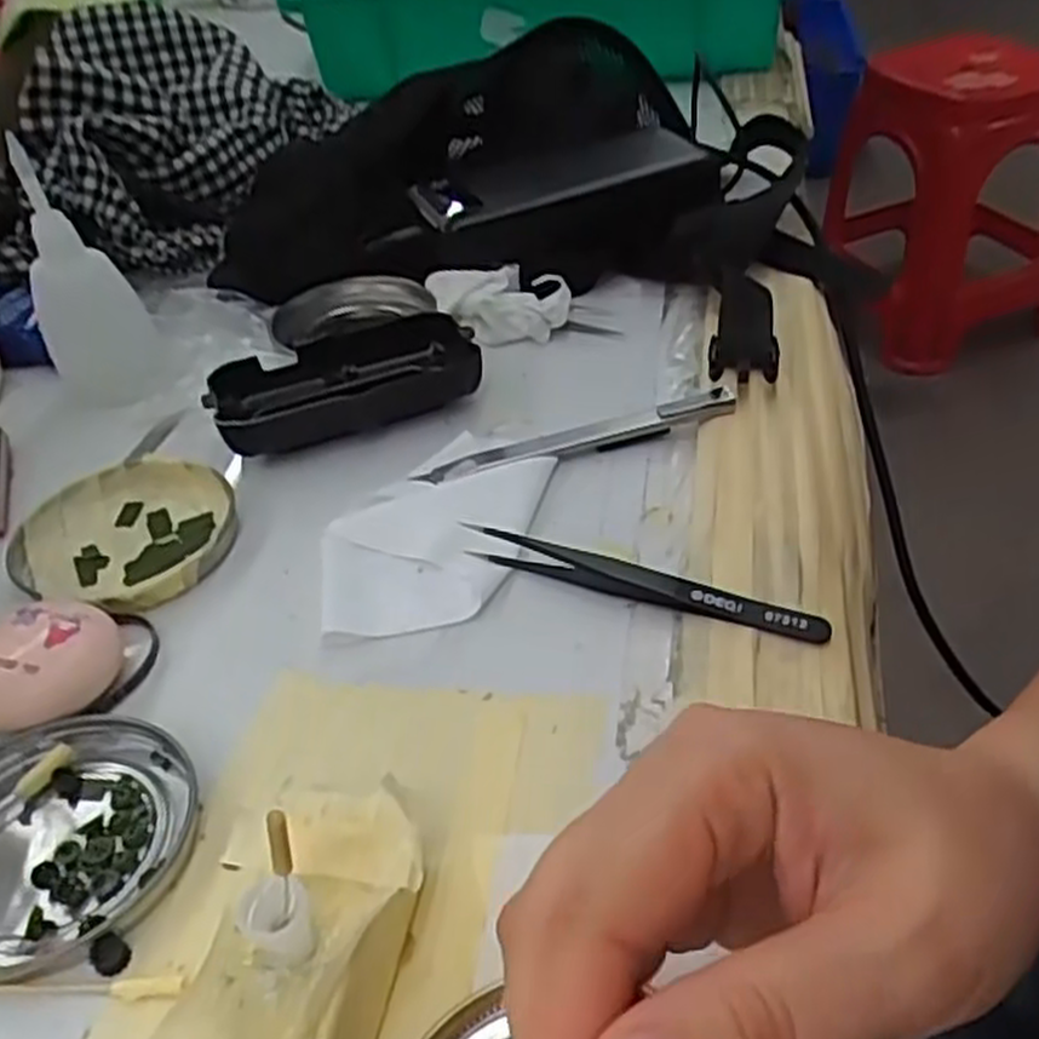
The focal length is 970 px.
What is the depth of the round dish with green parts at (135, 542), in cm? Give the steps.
Opposite edges: (7, 567), (236, 511)
True size parallel to the image plane ≈ 8.9 cm
Size in pixels = sqrt((236 - 7)^2 + (567 - 511)^2) = 236 px
Distance from the camera = focal length * true size / size in pixels = 970 * 8.9 / 236 = 36.6 cm
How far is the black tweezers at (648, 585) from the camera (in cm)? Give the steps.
Opposite edges: (467, 525), (832, 632)
True size parallel to the image plane ≈ 13.1 cm
Size in pixels = sqrt((832 - 467)^2 + (632 - 525)^2) = 380 px
Distance from the camera = focal length * true size / size in pixels = 970 * 13.1 / 380 = 33.4 cm
